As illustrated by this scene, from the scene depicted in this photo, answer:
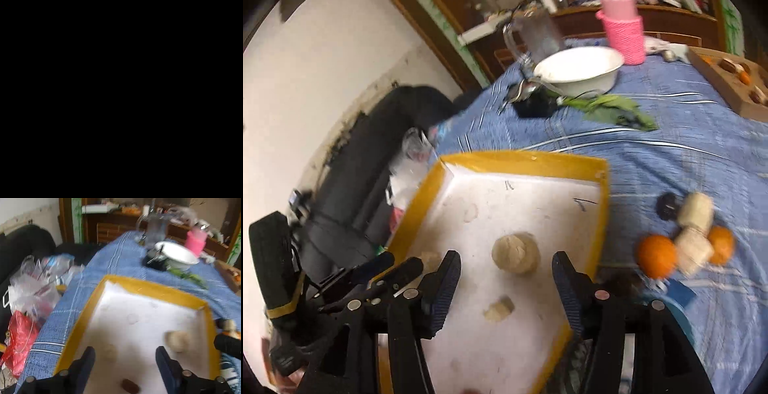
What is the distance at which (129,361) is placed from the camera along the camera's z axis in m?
0.167

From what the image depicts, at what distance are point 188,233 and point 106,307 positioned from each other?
1.423 feet

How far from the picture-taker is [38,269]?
624mm

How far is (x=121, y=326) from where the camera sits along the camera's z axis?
0.210 m

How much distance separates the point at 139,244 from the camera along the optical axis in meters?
0.460

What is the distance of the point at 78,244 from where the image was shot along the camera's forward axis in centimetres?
95.6

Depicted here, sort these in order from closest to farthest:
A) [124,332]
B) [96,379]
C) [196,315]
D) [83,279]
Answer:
[96,379], [124,332], [196,315], [83,279]

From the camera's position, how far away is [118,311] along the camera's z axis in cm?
23.4

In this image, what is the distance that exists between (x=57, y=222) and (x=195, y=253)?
4.386 ft

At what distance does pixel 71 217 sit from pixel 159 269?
116.7 cm

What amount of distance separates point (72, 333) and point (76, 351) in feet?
0.123

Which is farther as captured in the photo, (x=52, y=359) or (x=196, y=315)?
(x=196, y=315)

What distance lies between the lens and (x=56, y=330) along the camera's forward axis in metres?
0.188

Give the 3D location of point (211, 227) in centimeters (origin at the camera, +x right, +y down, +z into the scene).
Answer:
(72.2, -60.4, 69.0)

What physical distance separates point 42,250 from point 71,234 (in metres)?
0.458

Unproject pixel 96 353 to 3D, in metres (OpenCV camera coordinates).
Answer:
(-0.037, 0.087, 0.172)

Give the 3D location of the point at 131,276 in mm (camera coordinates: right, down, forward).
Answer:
(27, -48, 298)

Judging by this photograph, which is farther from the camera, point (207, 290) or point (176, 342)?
point (207, 290)

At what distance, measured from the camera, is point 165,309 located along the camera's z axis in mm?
245

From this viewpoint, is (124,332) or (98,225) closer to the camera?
(124,332)

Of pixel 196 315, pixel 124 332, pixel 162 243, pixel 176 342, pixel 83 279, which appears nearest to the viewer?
pixel 176 342

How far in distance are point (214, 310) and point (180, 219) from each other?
2.843ft

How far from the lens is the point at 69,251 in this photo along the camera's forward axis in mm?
880
